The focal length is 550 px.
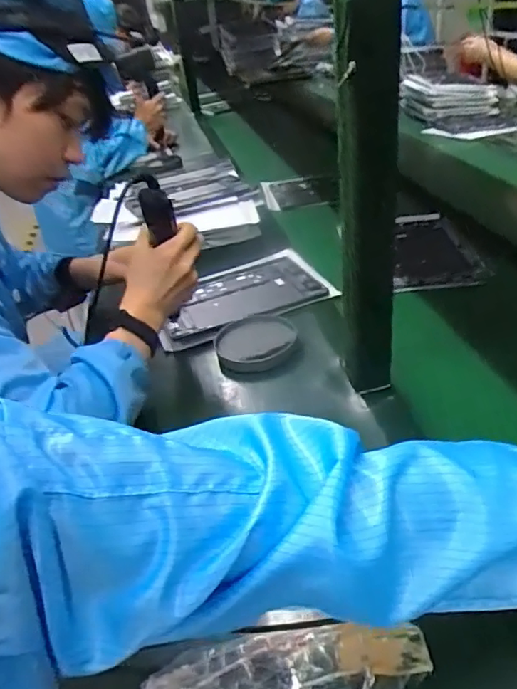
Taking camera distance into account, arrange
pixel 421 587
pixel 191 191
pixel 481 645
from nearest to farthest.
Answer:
pixel 421 587
pixel 481 645
pixel 191 191

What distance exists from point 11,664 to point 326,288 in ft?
2.295

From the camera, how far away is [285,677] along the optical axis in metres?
0.402

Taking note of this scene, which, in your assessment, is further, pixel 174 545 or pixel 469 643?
pixel 469 643

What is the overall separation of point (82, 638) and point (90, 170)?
1.548 metres

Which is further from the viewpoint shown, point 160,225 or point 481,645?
point 160,225

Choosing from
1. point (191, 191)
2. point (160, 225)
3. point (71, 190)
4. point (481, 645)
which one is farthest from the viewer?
point (71, 190)

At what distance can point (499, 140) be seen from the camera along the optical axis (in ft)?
5.368

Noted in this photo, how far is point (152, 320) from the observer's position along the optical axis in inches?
27.38

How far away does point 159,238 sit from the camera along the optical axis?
0.705 metres

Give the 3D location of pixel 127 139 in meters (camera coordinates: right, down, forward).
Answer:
(-0.422, -0.660, 1.753)

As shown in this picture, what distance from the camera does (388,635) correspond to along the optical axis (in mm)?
413

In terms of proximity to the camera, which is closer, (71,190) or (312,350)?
(312,350)

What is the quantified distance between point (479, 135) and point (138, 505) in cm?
170.4

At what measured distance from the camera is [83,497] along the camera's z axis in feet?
0.829

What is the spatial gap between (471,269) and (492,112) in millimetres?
1185

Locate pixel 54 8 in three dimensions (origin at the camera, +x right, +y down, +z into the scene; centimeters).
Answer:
(-24.1, -39.8, 64.5)

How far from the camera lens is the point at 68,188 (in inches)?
65.95

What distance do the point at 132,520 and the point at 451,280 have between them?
28.88 inches

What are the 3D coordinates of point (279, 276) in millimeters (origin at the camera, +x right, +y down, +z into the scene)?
(37, -120, 960)

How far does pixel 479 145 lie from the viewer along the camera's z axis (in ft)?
5.208

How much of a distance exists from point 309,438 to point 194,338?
503 millimetres

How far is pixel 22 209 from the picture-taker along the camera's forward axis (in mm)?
1598
